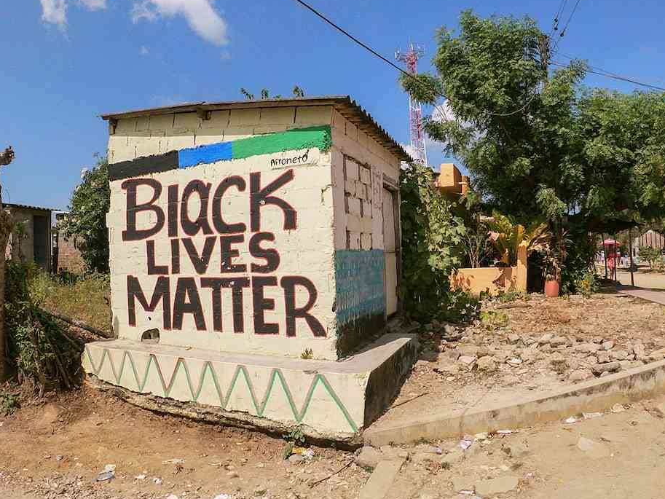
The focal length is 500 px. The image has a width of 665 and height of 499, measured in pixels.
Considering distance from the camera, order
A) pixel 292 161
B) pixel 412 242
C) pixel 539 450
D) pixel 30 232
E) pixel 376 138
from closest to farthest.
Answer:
pixel 539 450
pixel 292 161
pixel 376 138
pixel 412 242
pixel 30 232

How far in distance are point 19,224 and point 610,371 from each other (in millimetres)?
7384

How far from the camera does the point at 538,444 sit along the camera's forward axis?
403 cm

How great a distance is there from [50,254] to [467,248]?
43.3 ft

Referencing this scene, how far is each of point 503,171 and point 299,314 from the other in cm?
926

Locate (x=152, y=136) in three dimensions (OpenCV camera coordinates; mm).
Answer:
(-2125, -1333, 5894)

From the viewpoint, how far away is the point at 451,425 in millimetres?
4361

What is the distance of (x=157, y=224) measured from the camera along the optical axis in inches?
229

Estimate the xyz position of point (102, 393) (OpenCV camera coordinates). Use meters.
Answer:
(-2.72, 1.71, 5.89)

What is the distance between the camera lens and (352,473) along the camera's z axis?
13.6ft

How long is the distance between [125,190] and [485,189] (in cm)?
1002

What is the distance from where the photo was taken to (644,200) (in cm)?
1093

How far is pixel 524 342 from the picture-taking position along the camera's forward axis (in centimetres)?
670

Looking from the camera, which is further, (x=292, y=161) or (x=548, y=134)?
(x=548, y=134)

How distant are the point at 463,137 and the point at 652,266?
67.1ft

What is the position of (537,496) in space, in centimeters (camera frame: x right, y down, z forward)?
(137, 166, 337)

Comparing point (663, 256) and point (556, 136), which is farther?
point (663, 256)

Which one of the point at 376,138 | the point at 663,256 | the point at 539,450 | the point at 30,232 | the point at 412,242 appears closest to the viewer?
the point at 539,450

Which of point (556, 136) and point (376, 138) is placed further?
point (556, 136)

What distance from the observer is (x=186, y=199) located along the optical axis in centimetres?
563

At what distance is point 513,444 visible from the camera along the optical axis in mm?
4084

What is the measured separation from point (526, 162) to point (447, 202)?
4498 millimetres

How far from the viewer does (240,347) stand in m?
5.26
